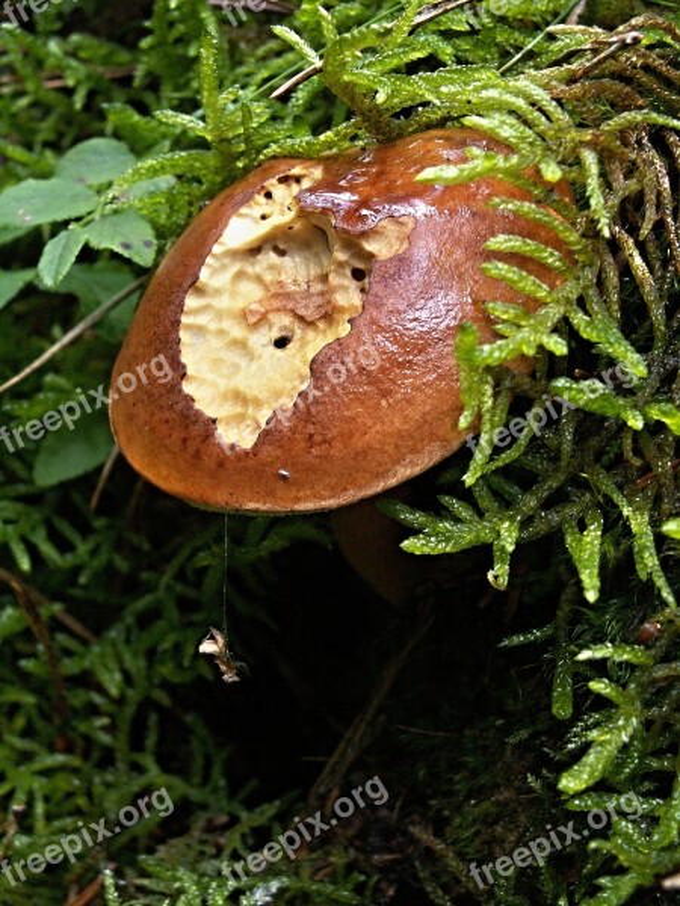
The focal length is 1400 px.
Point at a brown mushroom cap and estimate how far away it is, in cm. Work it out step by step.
Position in the image: (313, 329)
Endpoints: (150, 480), (500, 148)
Size in pixels = sqrt((500 - 150)^2 + (480 - 148)^2) = 482 px
Actual size ≈ 7.0 cm
Depth = focal length * actual size / size in pixels = 1400 * 7.0 / 482 = 20.3 cm
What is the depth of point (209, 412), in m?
0.207
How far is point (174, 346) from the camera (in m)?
0.214
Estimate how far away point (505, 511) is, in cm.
20.9
